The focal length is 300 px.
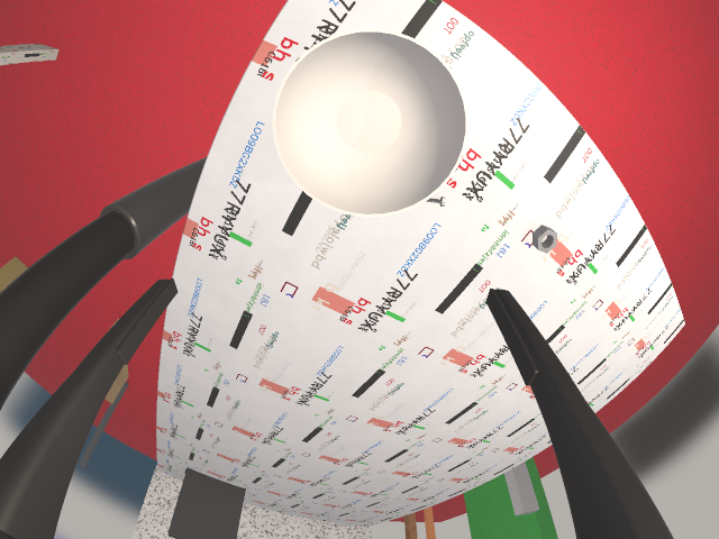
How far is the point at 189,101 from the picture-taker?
35.24 inches

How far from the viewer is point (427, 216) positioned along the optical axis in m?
0.354

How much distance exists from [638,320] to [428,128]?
0.641 m

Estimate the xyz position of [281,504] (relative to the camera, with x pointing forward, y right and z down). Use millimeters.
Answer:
(1005, -344, 1036)

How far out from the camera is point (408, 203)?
28.0cm

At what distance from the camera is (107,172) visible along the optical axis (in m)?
1.005

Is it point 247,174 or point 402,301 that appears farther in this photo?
point 402,301

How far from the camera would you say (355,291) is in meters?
0.410

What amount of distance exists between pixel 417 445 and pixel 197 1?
1.629m

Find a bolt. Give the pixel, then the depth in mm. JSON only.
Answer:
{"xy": [439, 201], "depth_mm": 336}

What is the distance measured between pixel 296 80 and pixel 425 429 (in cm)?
69.0

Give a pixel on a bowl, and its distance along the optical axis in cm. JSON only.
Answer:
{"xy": [370, 122], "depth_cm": 29.5}

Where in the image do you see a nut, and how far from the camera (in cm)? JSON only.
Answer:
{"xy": [548, 240], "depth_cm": 36.1}

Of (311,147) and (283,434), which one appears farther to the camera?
(283,434)

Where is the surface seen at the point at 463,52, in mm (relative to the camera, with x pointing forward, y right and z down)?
(253, 113, -236)

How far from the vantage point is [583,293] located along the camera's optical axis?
41.7 centimetres

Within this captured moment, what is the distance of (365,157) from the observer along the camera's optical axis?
0.313 metres

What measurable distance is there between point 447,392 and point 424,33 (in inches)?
22.81

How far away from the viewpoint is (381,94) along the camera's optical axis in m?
0.279
